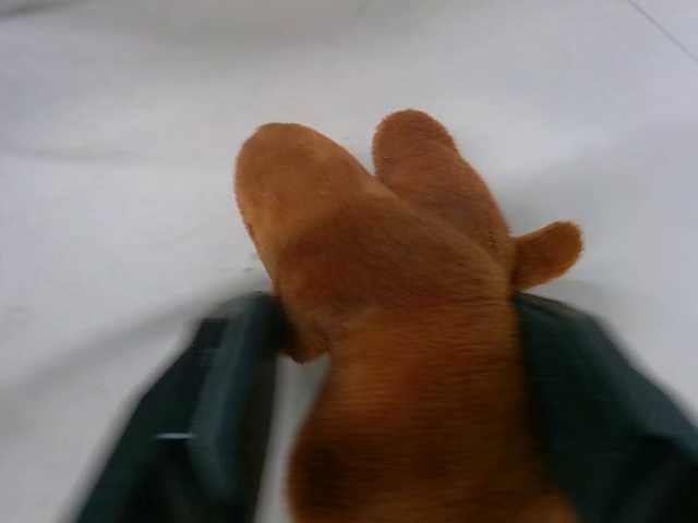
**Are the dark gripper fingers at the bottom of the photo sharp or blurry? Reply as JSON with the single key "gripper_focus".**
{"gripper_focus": "blurry"}

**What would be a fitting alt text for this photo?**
A brown plush toy sits between two dark gripper fingers above a white surface.

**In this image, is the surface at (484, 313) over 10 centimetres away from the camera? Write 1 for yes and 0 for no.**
0

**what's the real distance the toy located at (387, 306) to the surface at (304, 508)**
Around 3.7 centimetres.

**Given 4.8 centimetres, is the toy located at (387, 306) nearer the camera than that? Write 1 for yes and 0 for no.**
0

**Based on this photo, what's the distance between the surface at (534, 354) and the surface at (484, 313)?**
Around 1.2 centimetres.

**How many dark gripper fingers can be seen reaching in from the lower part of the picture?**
There are two dark gripper fingers, one on each side.

